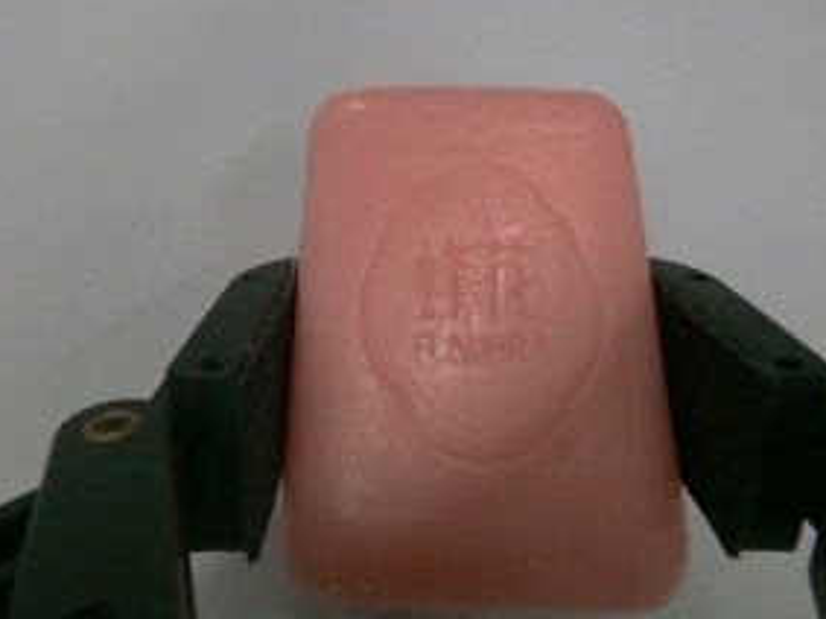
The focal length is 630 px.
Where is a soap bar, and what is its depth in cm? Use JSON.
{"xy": [483, 474], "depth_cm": 7.4}
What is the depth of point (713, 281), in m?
0.087
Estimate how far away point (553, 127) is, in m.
0.088
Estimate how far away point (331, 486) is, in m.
0.074
